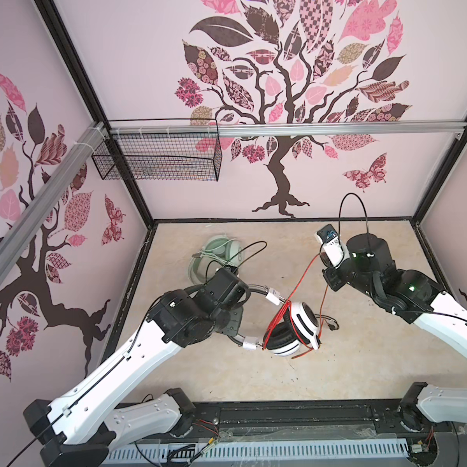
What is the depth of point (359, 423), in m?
0.757
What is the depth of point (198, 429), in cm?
74.1
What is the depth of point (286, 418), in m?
0.771
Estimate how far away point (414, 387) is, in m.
0.689
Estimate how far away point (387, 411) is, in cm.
76.8
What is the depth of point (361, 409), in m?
0.783
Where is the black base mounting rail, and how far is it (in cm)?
(244, 421), 76.9 cm
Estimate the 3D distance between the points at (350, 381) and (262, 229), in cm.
67.5
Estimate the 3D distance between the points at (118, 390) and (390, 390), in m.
0.719
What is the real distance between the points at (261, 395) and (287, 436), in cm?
12.0
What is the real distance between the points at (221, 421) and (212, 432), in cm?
3.7
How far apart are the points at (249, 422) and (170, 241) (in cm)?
72.8
